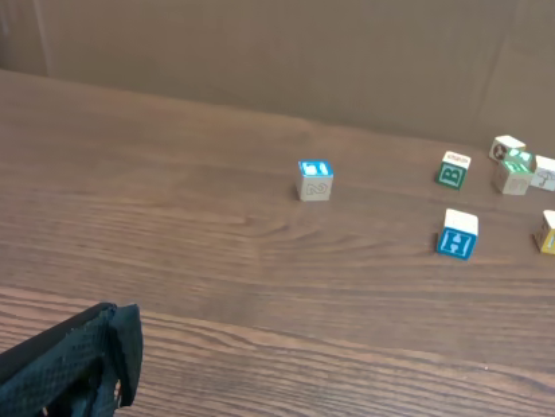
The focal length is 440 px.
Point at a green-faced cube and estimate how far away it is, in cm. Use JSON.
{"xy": [456, 162], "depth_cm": 50.1}
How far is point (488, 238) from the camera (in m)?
0.431
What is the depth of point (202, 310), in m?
0.306
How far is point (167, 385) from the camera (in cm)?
25.4
